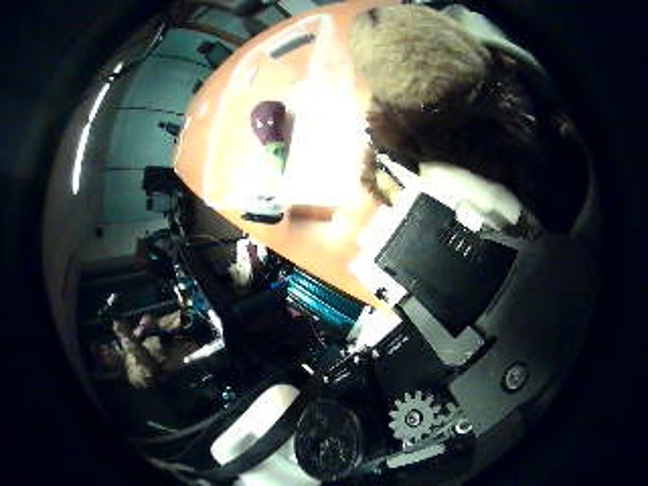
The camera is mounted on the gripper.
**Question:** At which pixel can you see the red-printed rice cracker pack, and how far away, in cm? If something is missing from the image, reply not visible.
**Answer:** not visible

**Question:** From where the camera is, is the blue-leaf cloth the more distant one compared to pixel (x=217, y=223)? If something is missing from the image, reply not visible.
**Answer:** not visible

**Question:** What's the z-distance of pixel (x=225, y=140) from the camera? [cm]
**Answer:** 28.9 cm

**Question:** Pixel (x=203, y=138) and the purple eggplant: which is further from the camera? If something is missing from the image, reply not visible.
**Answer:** pixel (x=203, y=138)

